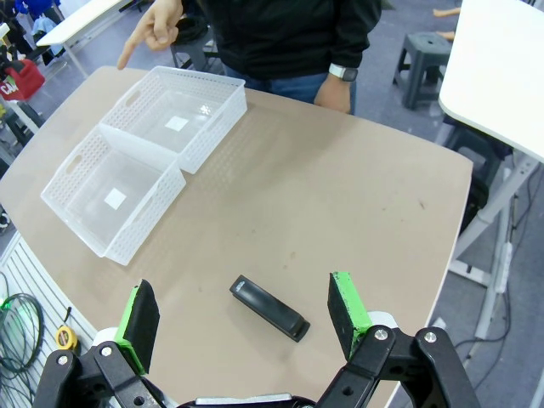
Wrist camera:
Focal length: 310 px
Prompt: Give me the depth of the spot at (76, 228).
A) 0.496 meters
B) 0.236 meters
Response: A

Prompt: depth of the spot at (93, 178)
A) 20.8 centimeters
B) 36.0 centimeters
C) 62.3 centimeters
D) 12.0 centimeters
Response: C

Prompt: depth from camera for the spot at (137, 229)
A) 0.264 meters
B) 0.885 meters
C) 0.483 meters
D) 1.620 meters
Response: C

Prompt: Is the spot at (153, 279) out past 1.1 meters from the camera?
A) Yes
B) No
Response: B

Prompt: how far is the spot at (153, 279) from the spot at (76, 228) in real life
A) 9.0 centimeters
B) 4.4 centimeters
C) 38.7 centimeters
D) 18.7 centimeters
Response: D

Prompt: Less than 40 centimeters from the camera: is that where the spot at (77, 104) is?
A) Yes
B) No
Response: B

